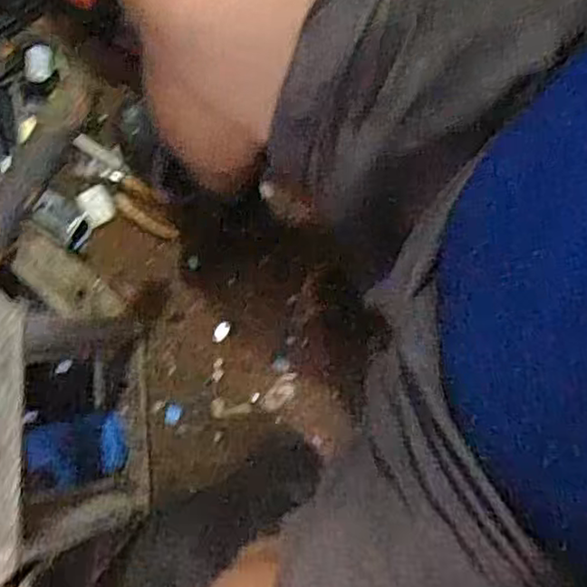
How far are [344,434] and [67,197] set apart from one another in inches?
17.55

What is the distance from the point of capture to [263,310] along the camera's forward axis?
87.3cm

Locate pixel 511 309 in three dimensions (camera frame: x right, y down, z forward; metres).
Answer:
(0.126, 0.004, 0.441)

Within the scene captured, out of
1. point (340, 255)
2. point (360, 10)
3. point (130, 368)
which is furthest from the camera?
point (340, 255)

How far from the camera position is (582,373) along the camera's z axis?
0.434 meters

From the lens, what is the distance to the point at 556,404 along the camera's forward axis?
0.436 metres

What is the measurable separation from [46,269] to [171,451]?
26.1 cm

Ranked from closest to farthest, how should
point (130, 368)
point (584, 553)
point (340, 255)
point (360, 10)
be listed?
point (360, 10)
point (584, 553)
point (130, 368)
point (340, 255)

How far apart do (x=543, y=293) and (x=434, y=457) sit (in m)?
0.117

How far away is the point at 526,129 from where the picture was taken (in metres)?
0.412

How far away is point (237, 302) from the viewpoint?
0.868 meters

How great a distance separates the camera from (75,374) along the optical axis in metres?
0.779

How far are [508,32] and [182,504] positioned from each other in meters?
0.608

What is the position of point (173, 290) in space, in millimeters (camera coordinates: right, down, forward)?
(-157, -9, 850)

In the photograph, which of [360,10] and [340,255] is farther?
[340,255]

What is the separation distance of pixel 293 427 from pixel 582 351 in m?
0.471

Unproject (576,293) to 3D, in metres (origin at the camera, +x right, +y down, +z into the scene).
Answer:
(0.160, -0.006, 0.433)

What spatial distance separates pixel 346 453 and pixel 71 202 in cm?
45.2

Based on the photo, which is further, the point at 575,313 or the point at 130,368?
the point at 130,368

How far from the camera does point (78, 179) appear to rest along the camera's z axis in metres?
0.820

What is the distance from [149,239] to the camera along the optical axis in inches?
33.51

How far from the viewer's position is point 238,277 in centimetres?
87.6

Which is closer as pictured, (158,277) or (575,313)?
(575,313)
